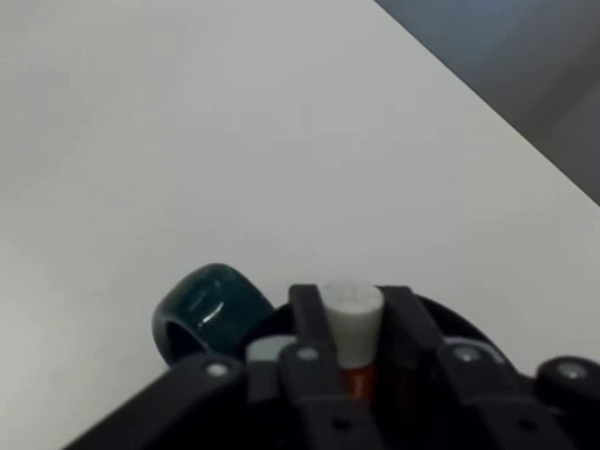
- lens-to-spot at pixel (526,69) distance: 115 cm.
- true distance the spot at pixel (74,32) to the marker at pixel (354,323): 23 cm.
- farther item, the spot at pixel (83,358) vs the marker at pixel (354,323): The spot at pixel (83,358).
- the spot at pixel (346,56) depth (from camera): 35 cm.
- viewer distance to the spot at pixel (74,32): 31 cm.
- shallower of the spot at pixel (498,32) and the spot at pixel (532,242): The spot at pixel (532,242).
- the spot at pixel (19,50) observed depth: 30 cm.
